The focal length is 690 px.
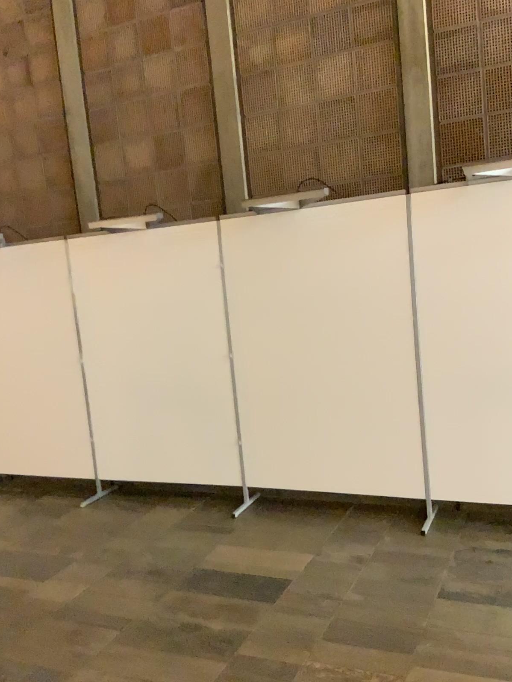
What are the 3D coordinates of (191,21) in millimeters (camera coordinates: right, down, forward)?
(-425, -2107, 4526)

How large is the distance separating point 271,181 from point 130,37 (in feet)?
4.78

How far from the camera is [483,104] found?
3871mm

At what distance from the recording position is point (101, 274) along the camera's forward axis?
4.83 m

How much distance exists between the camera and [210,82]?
4521mm

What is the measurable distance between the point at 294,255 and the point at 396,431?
124cm

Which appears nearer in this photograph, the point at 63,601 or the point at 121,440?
the point at 63,601

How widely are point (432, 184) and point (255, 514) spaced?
91.4 inches

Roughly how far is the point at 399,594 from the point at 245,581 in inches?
30.6

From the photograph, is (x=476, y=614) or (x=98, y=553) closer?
(x=476, y=614)

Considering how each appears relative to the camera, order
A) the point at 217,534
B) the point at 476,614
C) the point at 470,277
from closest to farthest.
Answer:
the point at 476,614, the point at 470,277, the point at 217,534

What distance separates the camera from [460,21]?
3.86 m

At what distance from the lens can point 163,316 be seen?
15.4 ft

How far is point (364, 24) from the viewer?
4.08 meters

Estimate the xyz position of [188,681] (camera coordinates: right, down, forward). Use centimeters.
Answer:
(-27, 135, 270)

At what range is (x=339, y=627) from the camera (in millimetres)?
3000

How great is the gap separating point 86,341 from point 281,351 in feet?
4.98

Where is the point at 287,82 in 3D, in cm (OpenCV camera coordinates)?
(20, -163, 432)

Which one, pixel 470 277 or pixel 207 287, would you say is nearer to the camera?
pixel 470 277

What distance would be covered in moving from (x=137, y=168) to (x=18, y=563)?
2735 millimetres

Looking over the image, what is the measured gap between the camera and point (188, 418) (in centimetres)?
472

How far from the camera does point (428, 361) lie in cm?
397

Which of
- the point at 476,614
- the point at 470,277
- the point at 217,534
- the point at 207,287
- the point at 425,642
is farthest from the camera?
the point at 207,287
